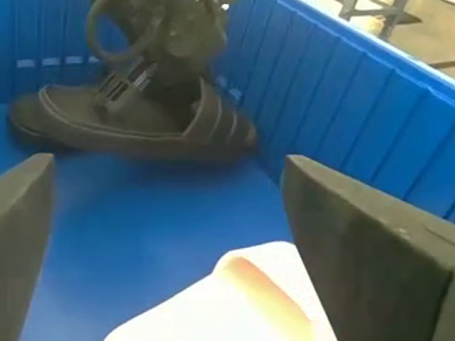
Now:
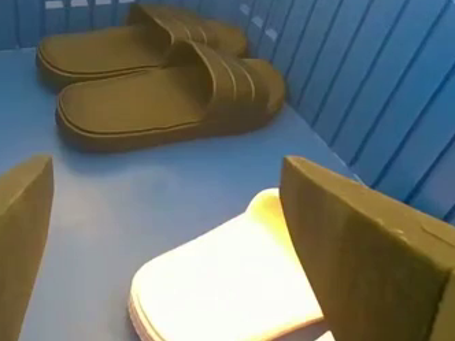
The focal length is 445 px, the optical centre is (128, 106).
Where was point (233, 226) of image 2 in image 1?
[200, 288]
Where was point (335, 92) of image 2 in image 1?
[296, 150]
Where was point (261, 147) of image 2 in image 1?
[228, 204]
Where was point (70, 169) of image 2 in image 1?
hidden
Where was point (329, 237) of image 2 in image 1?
on the gripper
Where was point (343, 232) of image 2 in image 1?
on the gripper
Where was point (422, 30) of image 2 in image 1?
[372, 96]
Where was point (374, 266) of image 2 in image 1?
on the gripper
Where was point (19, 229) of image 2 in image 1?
on the gripper
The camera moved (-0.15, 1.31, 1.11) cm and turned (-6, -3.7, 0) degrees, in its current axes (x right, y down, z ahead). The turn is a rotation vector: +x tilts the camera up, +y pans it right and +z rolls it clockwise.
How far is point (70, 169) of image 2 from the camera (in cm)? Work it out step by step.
Match in image 1: hidden, so can't triangulate
Estimated depth: about 41.4 cm
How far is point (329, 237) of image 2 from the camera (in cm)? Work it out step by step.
Match in image 1: it moves with the camera, so can't triangulate
Estimated depth: about 8.6 cm
